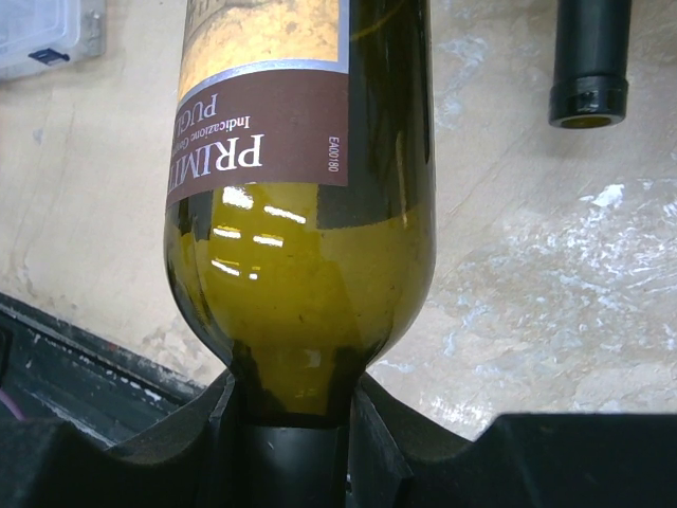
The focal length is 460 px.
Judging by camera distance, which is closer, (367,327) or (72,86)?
(367,327)

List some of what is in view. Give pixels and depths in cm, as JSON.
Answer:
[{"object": "bottle", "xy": [302, 275], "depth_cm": 9.6}]

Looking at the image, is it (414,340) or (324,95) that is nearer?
(324,95)

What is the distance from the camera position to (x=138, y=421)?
40.2 centimetres

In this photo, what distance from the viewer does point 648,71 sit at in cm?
26.6

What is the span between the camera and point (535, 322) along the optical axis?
0.940 feet

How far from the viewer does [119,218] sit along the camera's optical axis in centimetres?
41.8

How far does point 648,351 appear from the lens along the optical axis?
0.27 metres

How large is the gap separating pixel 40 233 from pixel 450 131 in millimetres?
422

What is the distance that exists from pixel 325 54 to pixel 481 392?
0.836 feet

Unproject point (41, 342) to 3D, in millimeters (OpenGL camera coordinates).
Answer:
(-311, -93, -454)

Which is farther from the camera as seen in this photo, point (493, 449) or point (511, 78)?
point (511, 78)

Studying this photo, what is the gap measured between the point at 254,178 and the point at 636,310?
256 mm

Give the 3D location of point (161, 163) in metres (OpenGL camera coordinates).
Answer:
(-0.159, 0.081, -0.399)

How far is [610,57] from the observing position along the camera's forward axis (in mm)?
195

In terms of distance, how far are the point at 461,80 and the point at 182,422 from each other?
0.28m

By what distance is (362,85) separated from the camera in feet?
0.34

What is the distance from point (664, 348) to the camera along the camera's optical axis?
10.33 inches
